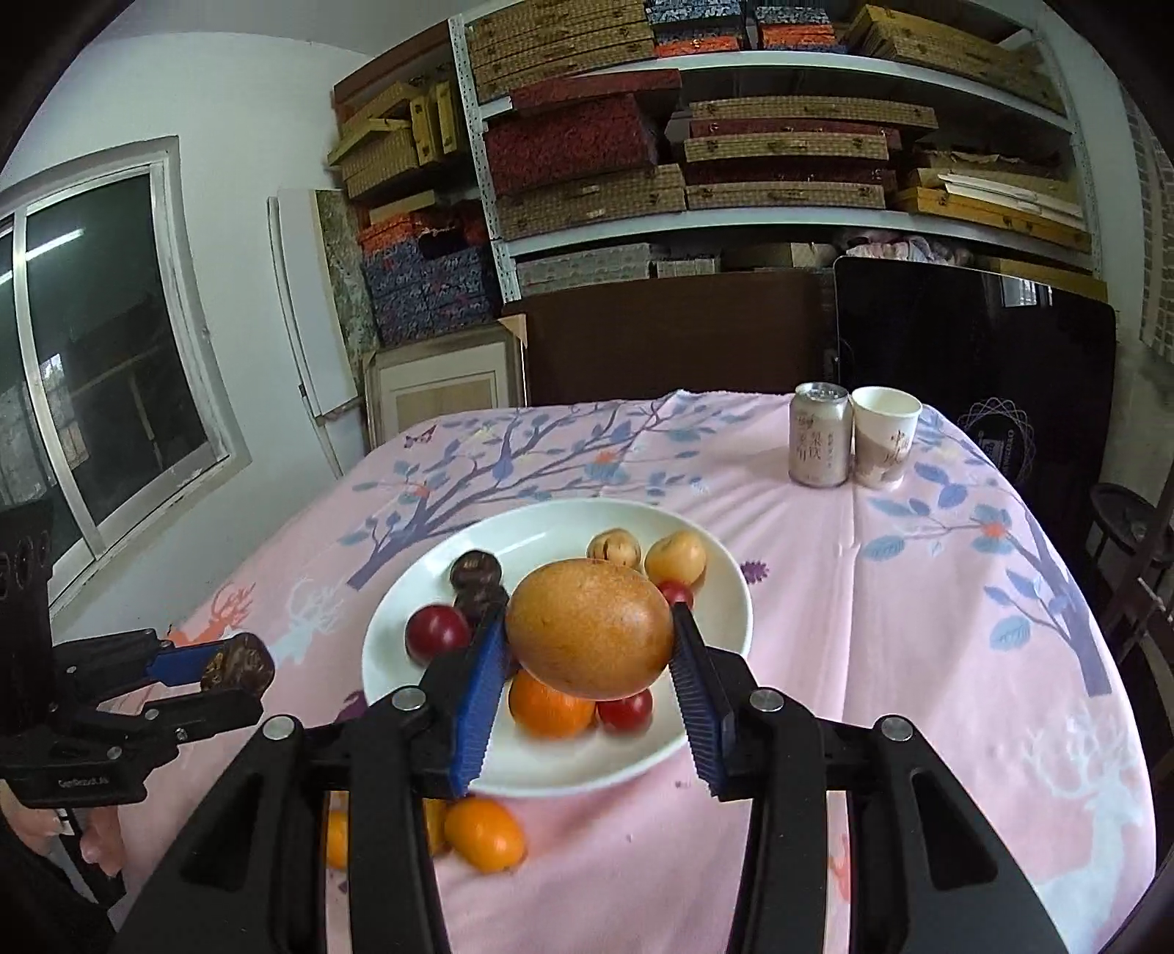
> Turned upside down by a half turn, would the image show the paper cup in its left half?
yes
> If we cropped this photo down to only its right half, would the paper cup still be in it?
yes
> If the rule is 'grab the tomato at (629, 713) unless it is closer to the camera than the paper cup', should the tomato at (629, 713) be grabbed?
no
